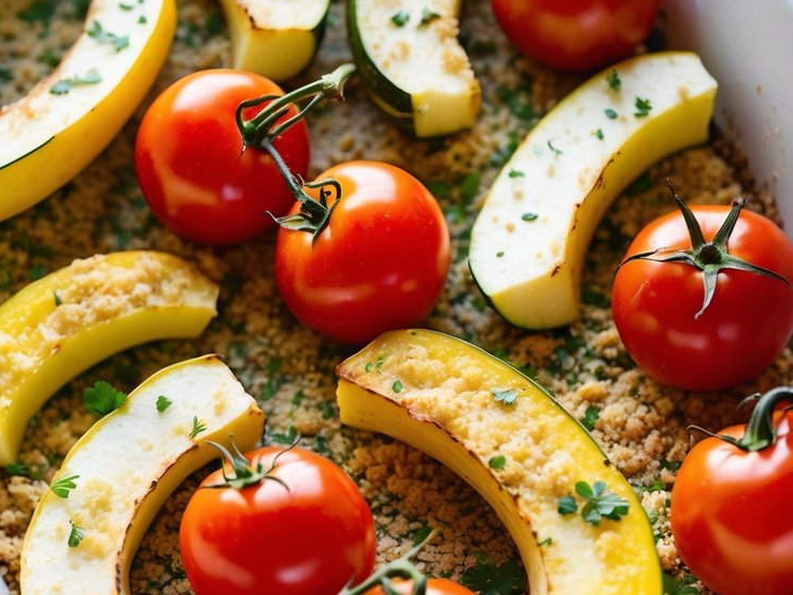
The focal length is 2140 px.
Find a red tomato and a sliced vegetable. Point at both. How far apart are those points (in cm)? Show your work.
Red tomato: pixel (274, 538), depth ≈ 50.2 cm
Sliced vegetable: pixel (524, 490), depth ≈ 52.3 cm
Offset across the image ≈ 6.1 cm
Depth offset = 52.3 - 50.2 = 2.1 cm
Straight-line distance = sqrt(offset across the image^2 + depth offset^2) = sqrt(6.1^2 + 2.1^2) = 6.5 cm
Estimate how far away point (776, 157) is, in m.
0.58
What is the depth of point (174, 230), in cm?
59.1
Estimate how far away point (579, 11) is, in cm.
59.5
